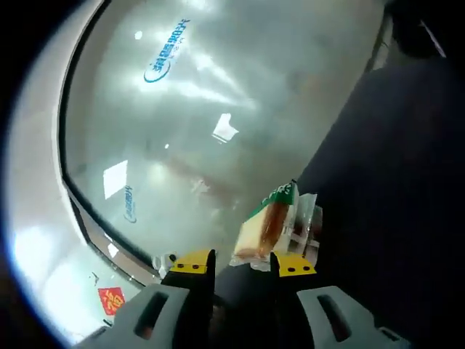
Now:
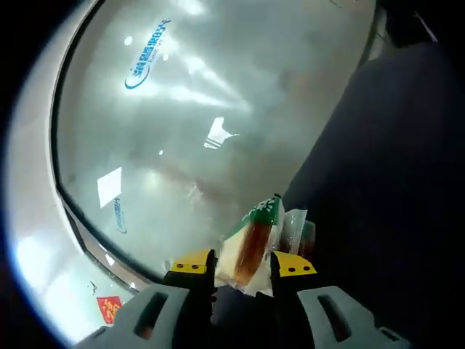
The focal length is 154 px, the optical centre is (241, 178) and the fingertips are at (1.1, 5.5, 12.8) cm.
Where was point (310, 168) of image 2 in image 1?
[314, 170]
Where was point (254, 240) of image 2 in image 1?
[275, 218]
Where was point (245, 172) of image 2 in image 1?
[250, 168]
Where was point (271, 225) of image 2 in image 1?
[288, 204]
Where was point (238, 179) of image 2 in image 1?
[245, 176]
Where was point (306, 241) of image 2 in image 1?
[315, 224]
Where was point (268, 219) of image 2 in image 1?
[286, 200]
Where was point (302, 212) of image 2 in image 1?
[313, 196]
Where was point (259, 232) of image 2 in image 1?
[279, 211]
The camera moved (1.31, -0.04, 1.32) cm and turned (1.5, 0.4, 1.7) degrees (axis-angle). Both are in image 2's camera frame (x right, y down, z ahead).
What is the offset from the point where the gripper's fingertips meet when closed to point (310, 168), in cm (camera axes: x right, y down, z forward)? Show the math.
Match in image 1: (314, 170)
Lens distortion: small
Corrected for the turn = (314, 170) rotated by (-1.5, -0.4, -1.7) degrees = (312, 172)
Shift in y = 172 - 168 = 4 px, too small to triangulate
Depth ≈ 30.1 cm
Right of the camera ≈ 14.7 cm
Down from the camera ≈ -2.1 cm
From the fingertips = (right, down, depth) - fingertips = (14.7, -2.1, 30.1) - (1.1, 5.5, 12.8) = (13.6, -7.6, 17.3) cm
Between the fingers? no
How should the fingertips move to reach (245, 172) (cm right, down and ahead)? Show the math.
Match in image 1: (250, 168)
Lens distortion: small
Corrected for the turn = (250, 168) rotated by (-1.5, -0.4, -1.7) degrees = (249, 172)
Shift in x = 249 - 245 = 4 px, too small to triangulate
Depth ≈ 38.3 cm
Right of the camera = (x - centre x) * depth / focal length = (245 - 241) * 38.3 / 154 = 1.0 cm
Down from the camera = (y - centre y) * depth / focal length = (172 - 178) * 38.3 / 154 = -1.5 cm
From the fingertips = (right, down, depth) - fingertips = (1.0, -1.5, 38.3) - (1.1, 5.5, 12.8) = (-0.1, -7.0, 25.5) cm
Between the fingers? no
